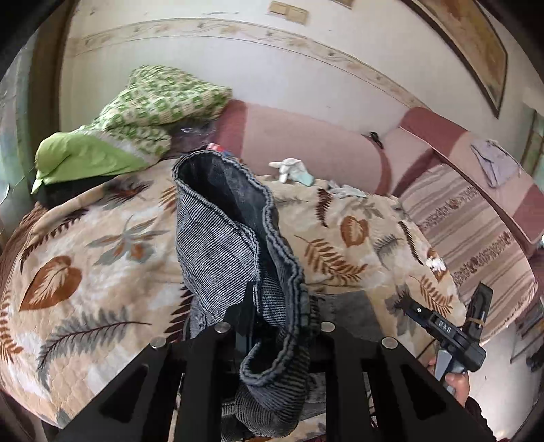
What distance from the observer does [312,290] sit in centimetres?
37.0

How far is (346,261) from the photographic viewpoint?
1.540 feet

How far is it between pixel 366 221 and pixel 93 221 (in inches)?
30.12

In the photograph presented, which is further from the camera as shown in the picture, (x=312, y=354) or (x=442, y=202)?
(x=442, y=202)

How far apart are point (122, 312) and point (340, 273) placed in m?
0.419

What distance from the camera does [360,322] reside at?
1.036ft

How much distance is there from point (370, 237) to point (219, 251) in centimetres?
56.3

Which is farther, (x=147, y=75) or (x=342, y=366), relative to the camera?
(x=147, y=75)

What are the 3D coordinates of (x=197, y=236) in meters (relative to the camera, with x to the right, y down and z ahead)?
(-0.048, 0.002, 0.130)

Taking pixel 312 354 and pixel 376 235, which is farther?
pixel 376 235

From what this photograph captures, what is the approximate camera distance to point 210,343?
6.9cm

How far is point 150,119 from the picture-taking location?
45.8cm

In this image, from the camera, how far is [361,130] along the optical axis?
0.963m

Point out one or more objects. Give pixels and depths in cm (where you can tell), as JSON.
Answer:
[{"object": "leaf-patterned blanket", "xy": [102, 272], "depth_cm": 26.4}, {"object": "striped pillow", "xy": [476, 218]}, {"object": "pink headboard", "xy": [306, 143], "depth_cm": 70.3}]

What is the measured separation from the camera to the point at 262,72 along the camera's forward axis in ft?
2.298

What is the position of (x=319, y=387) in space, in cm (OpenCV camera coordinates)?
(6.5, 20.4, 21.8)

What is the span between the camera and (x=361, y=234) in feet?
1.890

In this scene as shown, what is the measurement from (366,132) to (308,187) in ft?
2.071
